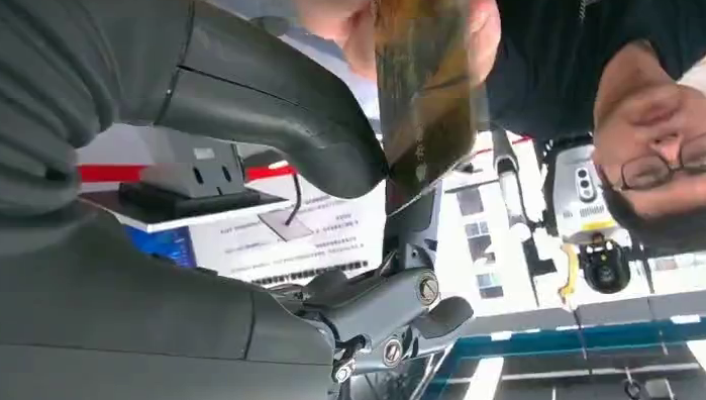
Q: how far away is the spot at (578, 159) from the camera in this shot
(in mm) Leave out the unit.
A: 1663
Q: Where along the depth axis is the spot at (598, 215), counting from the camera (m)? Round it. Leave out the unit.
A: 1.63
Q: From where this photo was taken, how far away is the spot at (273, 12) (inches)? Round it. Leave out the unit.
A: 96
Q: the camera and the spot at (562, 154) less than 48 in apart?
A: no
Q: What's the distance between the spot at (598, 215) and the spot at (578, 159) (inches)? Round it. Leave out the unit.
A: 9
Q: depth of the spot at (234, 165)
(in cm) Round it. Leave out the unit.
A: 136
